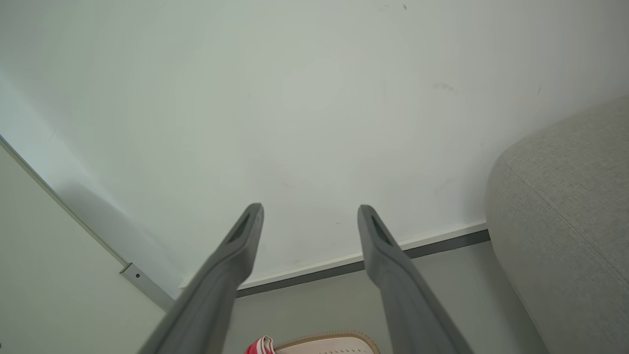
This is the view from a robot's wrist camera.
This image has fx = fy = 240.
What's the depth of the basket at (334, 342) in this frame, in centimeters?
48.6 cm
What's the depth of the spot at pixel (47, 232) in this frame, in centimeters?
63.2 cm
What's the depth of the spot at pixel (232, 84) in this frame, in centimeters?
54.1 cm
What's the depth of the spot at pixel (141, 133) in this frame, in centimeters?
65.6 cm
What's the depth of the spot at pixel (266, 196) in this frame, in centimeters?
69.2 cm
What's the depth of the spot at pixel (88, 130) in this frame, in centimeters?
68.4 cm
